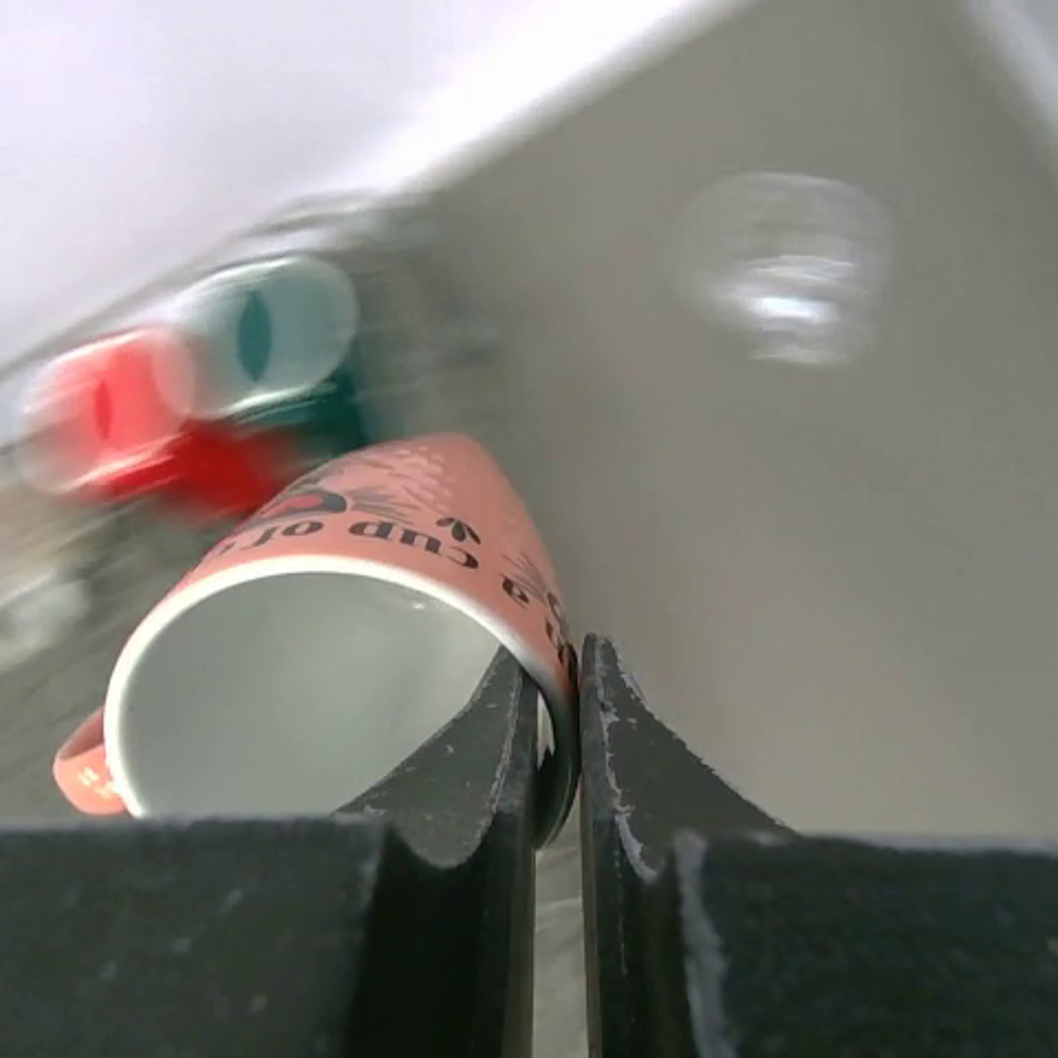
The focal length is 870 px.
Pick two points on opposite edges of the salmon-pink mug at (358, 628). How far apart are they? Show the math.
Physical size ≈ 6.0 cm
Edge pixels: (148, 616), (569, 641)
Size in pixels = √((569 - 148)² + (641 - 616)²) = 422 px
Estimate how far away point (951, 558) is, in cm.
37.1
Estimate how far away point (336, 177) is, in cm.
49.1
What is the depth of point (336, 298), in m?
0.379
